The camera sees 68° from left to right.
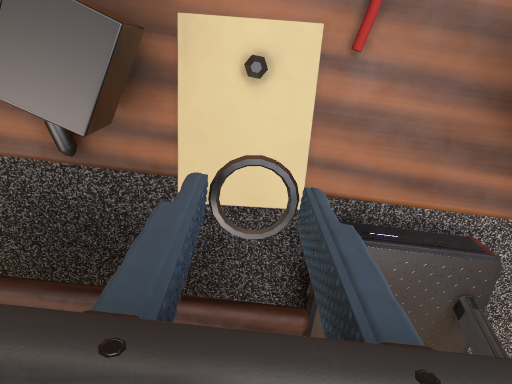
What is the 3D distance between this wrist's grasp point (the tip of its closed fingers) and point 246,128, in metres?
0.172

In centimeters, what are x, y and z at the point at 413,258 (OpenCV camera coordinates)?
(45.7, 19.3, 109.9)

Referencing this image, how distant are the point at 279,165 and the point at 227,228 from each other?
0.150 feet

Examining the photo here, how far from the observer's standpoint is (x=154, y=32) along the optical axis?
0.339 metres

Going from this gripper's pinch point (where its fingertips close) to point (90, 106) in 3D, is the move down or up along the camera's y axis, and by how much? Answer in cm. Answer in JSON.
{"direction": "up", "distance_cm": 6.9}

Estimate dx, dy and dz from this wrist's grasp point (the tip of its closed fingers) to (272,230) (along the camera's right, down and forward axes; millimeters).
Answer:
(11, 17, 3)

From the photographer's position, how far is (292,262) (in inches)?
51.84

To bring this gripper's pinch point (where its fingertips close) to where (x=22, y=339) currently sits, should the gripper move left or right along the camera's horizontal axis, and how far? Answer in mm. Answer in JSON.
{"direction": "left", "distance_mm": 40}

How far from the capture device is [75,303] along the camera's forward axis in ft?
2.526

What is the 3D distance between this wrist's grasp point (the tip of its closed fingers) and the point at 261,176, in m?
0.177

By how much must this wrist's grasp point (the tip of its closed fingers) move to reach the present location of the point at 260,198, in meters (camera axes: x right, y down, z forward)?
(0.006, 0.002, 0.184)

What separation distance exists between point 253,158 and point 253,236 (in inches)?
1.77

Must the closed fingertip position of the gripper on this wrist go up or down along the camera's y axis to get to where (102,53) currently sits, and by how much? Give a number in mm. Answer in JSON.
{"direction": "up", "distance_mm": 103}

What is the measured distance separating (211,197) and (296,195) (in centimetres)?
4.6

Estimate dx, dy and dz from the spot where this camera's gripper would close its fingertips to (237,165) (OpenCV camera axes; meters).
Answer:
(-0.008, -0.019, -0.010)

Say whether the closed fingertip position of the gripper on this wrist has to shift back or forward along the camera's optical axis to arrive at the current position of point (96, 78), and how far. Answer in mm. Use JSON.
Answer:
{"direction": "forward", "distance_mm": 67}

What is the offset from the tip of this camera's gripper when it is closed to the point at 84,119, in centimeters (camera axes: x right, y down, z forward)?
(-12.8, -5.9, 7.7)

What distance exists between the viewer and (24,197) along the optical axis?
1.221m

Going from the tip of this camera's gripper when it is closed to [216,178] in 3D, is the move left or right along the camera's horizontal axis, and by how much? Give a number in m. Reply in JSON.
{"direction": "left", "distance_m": 0.020}

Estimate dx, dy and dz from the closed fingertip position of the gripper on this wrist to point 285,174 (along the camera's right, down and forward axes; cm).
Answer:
(1.7, -1.4, -0.8)
